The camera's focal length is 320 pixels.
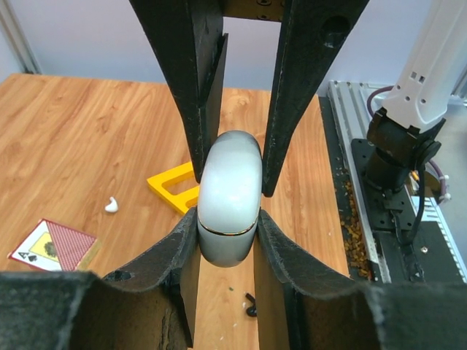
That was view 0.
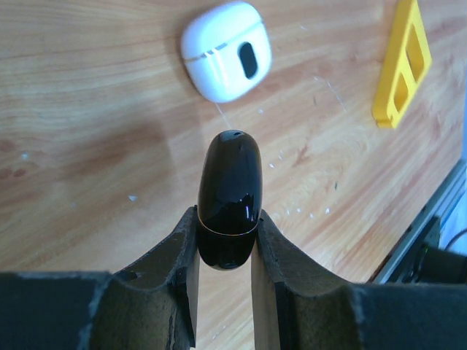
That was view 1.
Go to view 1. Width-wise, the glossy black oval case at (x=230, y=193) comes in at two centimetres.
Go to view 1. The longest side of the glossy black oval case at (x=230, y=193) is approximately five centimetres.
